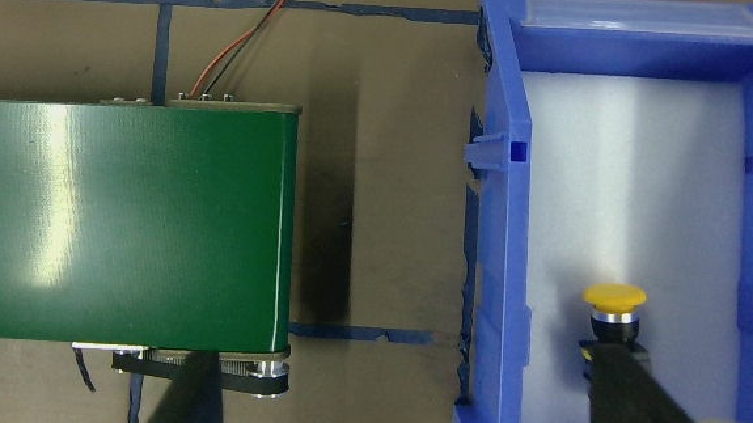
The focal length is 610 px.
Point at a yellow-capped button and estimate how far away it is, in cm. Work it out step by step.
Position in the image: (609, 299)
Endpoints: (584, 299), (646, 299)
Size in pixels = 646 - 584 = 62 px
True size ~ 3.8 cm
Depth = focal length * true size / size in pixels = 610 * 3.8 / 62 = 37.4 cm
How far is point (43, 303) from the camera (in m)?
0.380
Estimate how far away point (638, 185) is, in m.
0.423
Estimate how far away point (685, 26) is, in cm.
38.6
